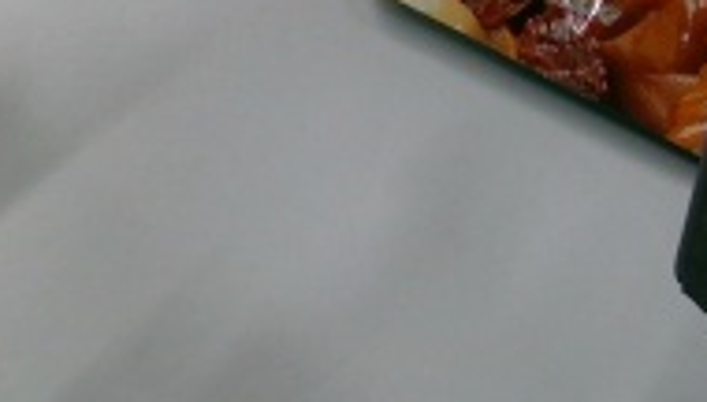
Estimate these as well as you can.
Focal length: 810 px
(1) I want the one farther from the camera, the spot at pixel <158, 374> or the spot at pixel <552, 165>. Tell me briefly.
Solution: the spot at pixel <552, 165>
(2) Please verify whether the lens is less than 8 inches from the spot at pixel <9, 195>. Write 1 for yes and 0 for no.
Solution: 1
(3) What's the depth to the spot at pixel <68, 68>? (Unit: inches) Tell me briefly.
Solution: Looks like 6.4 inches.
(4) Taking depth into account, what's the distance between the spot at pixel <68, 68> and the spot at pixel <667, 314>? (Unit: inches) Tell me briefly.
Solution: Roughly 4.9 inches in a straight line.
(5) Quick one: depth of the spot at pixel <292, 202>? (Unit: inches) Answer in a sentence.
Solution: It's about 6.1 inches away.
